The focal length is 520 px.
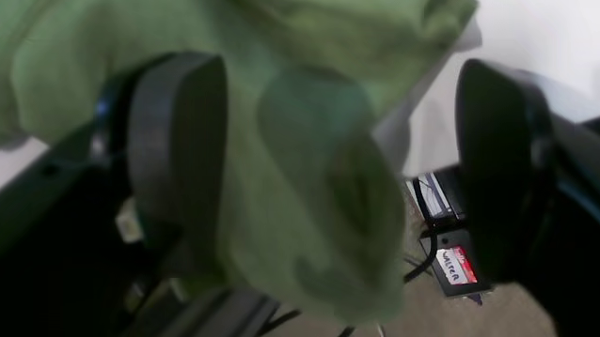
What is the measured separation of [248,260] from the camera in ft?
0.58

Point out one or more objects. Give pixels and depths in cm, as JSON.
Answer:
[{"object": "small red-and-white label", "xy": [458, 268], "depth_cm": 89.1}]

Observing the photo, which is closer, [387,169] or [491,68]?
[491,68]

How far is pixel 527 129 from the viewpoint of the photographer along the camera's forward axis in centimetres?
8.0

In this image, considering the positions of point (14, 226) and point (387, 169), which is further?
point (387, 169)

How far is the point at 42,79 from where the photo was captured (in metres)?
0.17

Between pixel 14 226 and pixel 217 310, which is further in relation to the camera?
pixel 217 310

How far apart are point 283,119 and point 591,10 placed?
0.08 meters

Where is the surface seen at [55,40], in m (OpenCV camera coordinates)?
(-0.077, -0.041, 0.166)

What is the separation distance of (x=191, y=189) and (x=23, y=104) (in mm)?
113

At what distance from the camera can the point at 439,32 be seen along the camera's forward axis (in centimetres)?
12.5

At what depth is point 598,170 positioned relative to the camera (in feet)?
0.24

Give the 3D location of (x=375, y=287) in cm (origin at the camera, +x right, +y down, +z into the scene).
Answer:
(2.4, 3.8, 16.5)

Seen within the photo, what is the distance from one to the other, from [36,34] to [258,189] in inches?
3.46

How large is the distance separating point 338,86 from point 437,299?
943mm

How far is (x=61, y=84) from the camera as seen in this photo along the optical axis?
16.9 cm

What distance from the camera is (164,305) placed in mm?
378

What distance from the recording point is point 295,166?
151 millimetres
